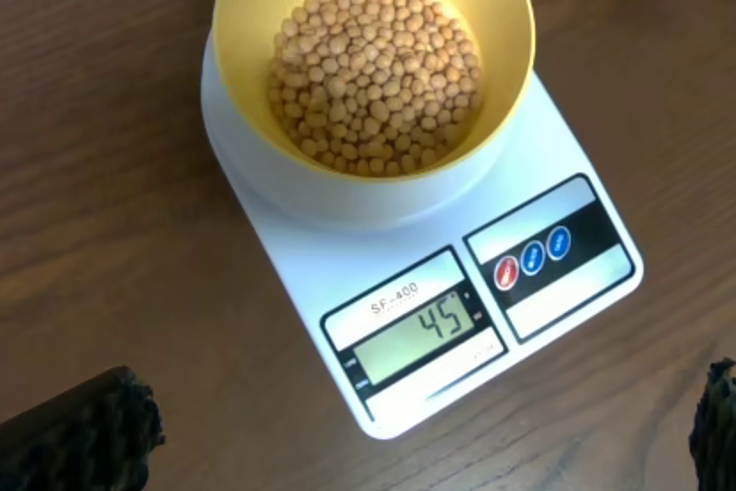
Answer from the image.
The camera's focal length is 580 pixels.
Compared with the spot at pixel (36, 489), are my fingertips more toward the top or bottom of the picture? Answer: top
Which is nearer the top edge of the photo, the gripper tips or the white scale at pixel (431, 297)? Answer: the white scale at pixel (431, 297)
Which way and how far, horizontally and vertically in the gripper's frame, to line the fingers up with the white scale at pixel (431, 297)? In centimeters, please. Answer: right: 0.1 cm, down: 7.7 cm
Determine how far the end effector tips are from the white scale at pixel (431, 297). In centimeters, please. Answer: 16.2 cm
